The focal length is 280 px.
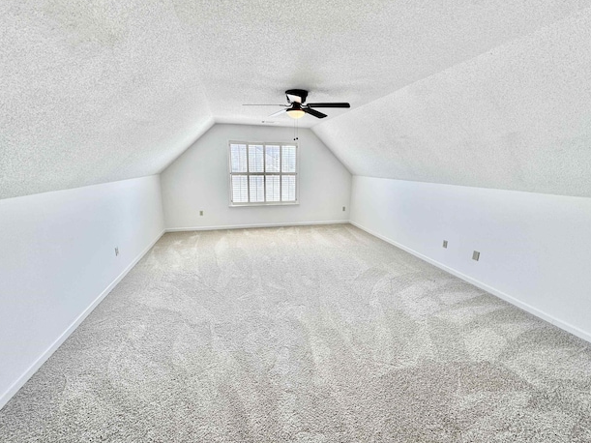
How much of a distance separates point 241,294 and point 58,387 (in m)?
1.63

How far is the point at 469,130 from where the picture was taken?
2.53m

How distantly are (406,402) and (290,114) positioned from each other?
2.65m

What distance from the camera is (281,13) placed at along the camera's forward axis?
1.43m

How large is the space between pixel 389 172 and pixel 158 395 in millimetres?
4369

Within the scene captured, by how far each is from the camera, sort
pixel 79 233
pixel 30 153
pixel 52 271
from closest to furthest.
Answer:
pixel 30 153
pixel 52 271
pixel 79 233

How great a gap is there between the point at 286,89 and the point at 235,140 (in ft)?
9.73

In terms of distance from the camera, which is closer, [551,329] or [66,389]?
[66,389]

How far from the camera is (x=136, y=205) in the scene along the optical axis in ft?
13.5

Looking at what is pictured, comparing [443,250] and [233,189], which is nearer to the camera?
[443,250]

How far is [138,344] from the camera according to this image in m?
2.24

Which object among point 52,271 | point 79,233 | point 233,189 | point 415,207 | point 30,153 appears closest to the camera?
point 30,153

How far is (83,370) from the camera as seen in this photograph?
6.42 feet

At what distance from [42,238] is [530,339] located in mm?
3982

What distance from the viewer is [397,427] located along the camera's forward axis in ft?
5.16

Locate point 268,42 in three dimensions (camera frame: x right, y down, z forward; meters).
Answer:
(-0.17, -1.15, 1.76)

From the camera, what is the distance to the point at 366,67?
7.09 ft

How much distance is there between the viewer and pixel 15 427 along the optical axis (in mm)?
1542

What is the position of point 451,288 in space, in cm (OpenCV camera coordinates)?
(183, 79, 325)

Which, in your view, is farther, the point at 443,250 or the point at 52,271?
the point at 443,250

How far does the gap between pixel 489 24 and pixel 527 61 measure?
1.34 feet

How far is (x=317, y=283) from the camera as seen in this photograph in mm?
3370

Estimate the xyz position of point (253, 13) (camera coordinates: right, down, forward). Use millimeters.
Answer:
(-216, -1082, 1425)
